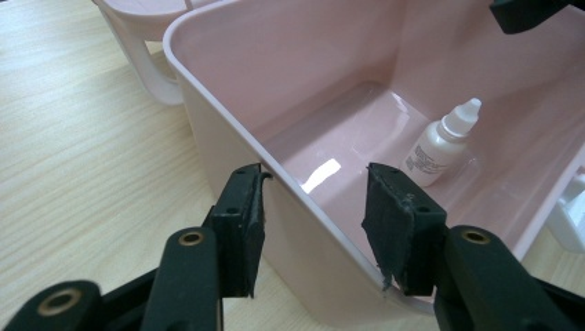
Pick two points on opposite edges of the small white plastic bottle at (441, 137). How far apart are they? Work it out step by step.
Physical size ~ 2.8 cm
Edge pixels: (429, 126), (459, 152)
Size in pixels = sqrt((459 - 429)**2 + (152 - 126)**2) = 40 px
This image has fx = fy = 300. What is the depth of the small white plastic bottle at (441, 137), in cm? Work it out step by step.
Distance = focal length * physical size / size in pixels = 300 * 2.8 / 40 = 21.0 cm
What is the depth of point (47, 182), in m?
0.22
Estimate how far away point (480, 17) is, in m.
0.22
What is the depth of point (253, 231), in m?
0.07
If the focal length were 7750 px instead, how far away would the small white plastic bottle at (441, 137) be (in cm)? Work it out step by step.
Distance = focal length * physical size / size in pixels = 7750 * 2.8 / 40 = 542.5 cm
